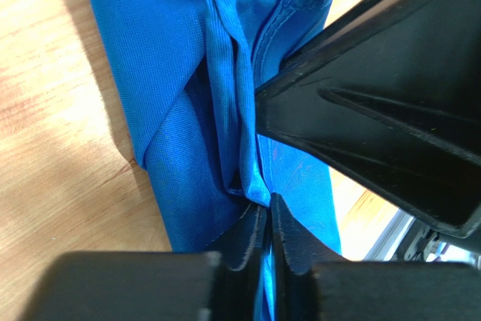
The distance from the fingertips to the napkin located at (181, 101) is 6.8cm.
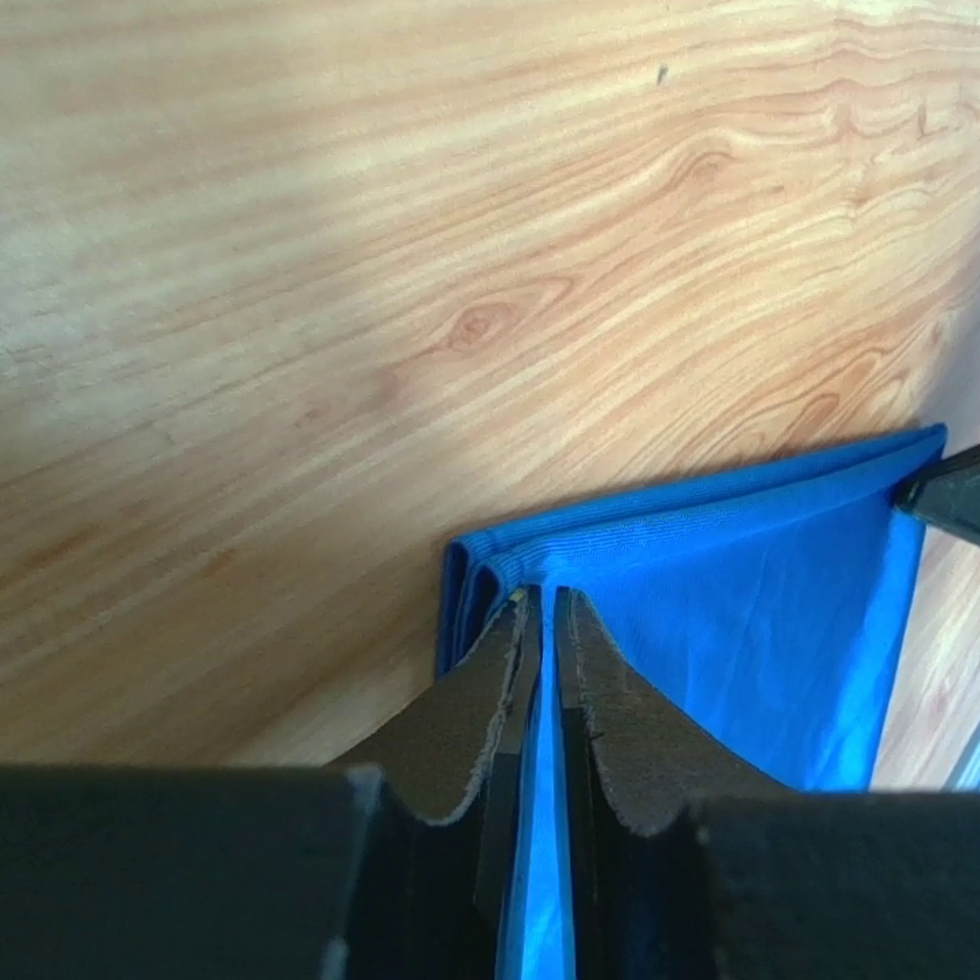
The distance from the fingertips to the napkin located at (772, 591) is 11.6cm.
